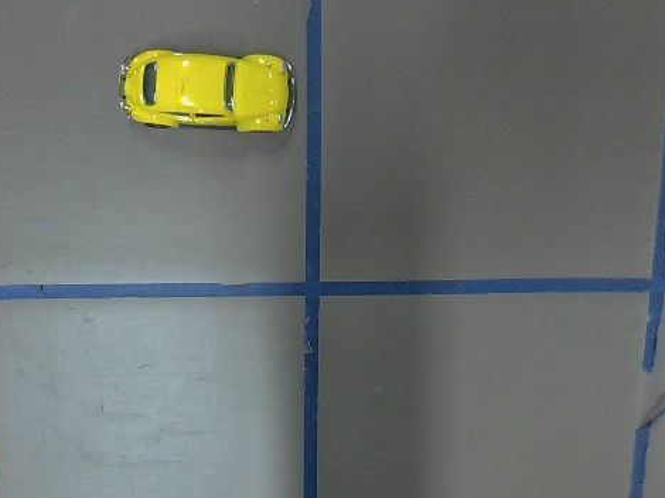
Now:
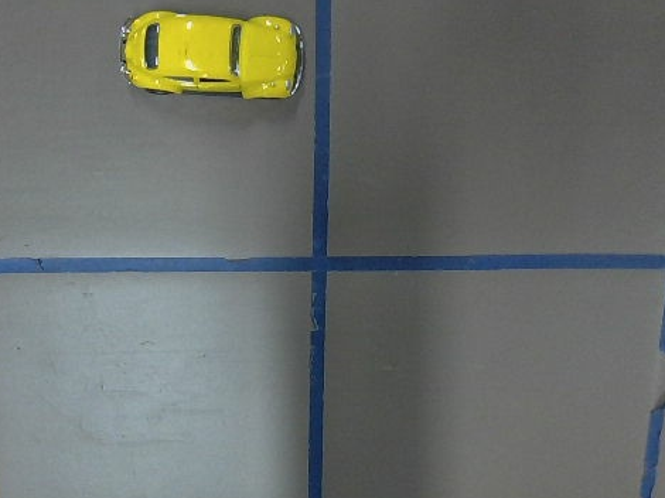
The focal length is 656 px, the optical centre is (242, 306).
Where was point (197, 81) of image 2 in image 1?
[193, 116]
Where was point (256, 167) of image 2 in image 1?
[251, 196]
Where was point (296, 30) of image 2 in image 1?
[288, 67]
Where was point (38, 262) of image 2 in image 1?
[41, 288]
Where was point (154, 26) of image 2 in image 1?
[152, 64]
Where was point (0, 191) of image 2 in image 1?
[4, 221]
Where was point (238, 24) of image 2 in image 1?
[232, 62]
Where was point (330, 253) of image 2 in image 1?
[322, 279]
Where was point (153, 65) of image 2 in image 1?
[151, 101]
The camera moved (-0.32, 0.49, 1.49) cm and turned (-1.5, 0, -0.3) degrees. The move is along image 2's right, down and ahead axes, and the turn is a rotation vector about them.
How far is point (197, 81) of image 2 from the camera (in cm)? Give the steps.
Match in image 1: (193, 116)
Lens distortion: small
Without the rotation = (193, 116) rotated by (1.5, 0, 0.3) degrees = (194, 97)
Disparity in y = 97 − 81 = 16 px
Pixels from centre = 97 − 306 = -209 px
Depth = (focal length × move down − pixels from centre × move ahead) ÷ disparity = (656 × 0.49 − (-209) × 1.49) ÷ 16 = (321.44 − (-311.41)) ÷ 16 = 632.85 ÷ 16 = 39.6 cm
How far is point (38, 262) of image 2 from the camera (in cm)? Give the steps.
Match in image 1: (41, 288)
Lens distortion: small
Without the rotation = (41, 288) rotated by (1.5, 0, 0.3) degrees = (41, 270)
Disparity in y = 270 − 262 = 8 px, too small to triangulate
Depth by eye ≈ 44.7 cm
